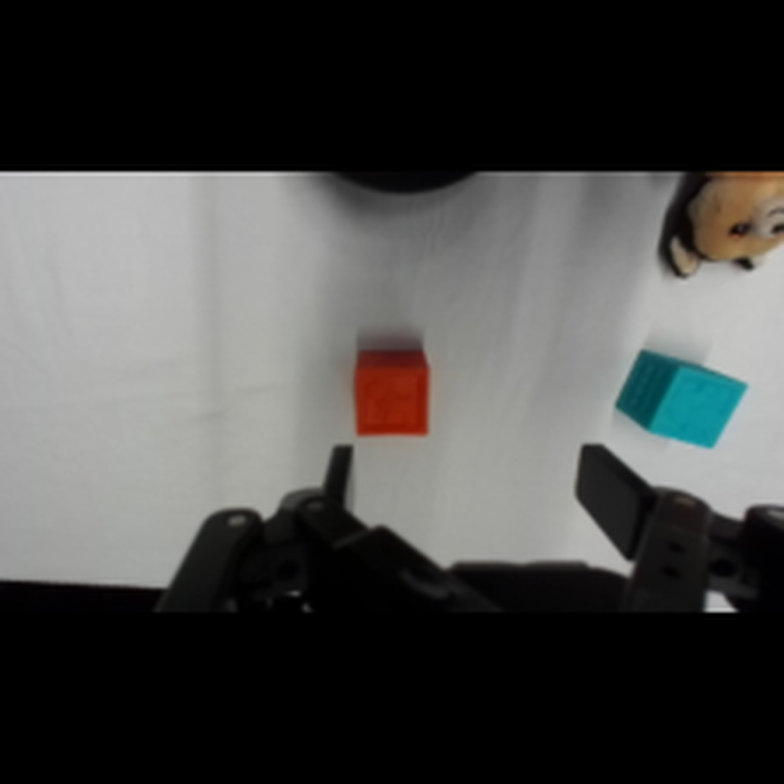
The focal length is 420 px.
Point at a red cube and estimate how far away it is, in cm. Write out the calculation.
Pixel: (393, 386)
Edges: (358, 393), (428, 393)
Span in pixels = 428 - 358 = 70 px
Physical span ≈ 5.2 cm
Distance from the camera = focal length × physical span / span in pixels = 420 × 5.2 / 70 = 31.2 cm
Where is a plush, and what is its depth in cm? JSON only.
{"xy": [736, 215], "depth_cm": 27.5}
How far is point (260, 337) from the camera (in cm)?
35.5
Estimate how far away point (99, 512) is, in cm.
41.7
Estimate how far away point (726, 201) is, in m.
0.276
